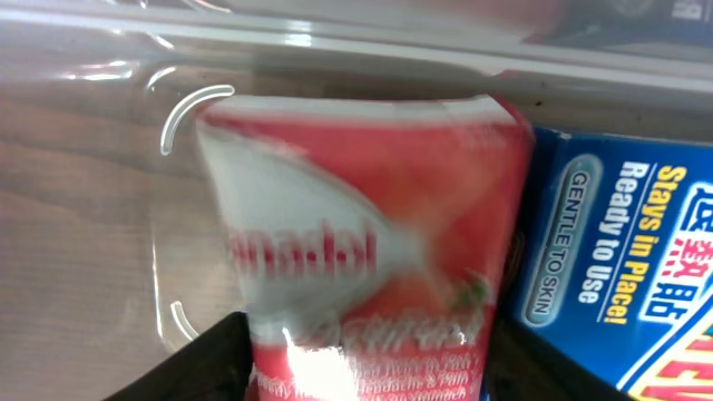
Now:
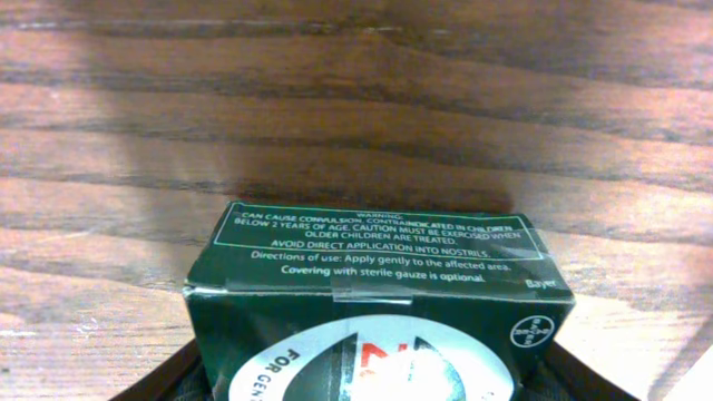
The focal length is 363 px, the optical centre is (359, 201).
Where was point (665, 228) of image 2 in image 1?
[60, 140]
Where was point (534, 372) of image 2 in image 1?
on the gripper
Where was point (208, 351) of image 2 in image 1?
on the gripper
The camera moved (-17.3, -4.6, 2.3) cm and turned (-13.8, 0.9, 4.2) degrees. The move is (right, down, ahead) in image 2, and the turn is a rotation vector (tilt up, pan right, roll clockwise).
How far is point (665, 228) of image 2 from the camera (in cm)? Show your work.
Same point in image 1: (60, 140)
Lens distortion: small
With the camera's turn undone = (60, 140) rotated by (13.8, -0.9, -4.2) degrees = (23, 68)
Parallax in x = 23 − 665 = -642 px
Pixels from centre = 23 − 359 = -336 px
Depth = (focal length × move right − pixels from centre × move ahead) / parallax = (363 × (-17.3) − (-336) × 2.3) / (-642) = (-6279.9 − (-772.8)) / (-642) = -5507.1 / (-642) = 8.6 cm
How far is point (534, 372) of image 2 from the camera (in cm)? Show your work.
Same point in image 1: it moves with the camera, so can't triangulate
Depth ≈ 6.8 cm
